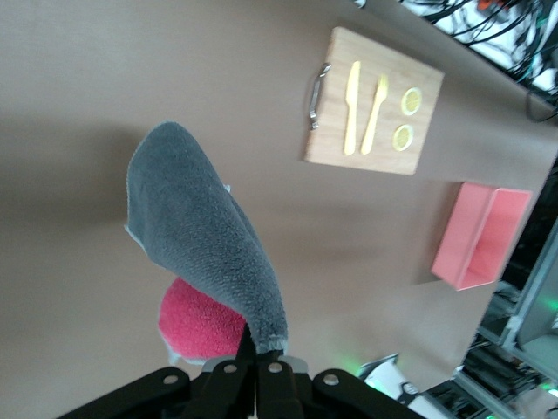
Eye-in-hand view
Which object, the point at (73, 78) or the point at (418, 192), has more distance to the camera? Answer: The point at (418, 192).
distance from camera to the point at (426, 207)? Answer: Approx. 94.0 centimeters.
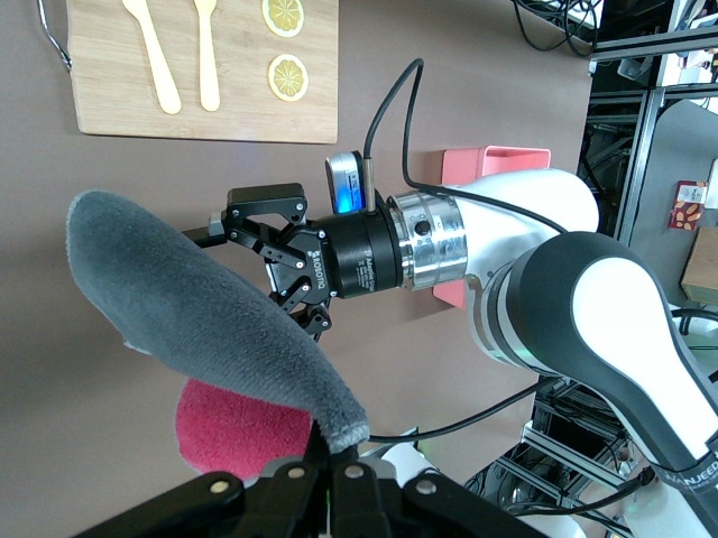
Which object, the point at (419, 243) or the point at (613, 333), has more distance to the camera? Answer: The point at (419, 243).
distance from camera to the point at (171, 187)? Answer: Approx. 52.7 centimeters.
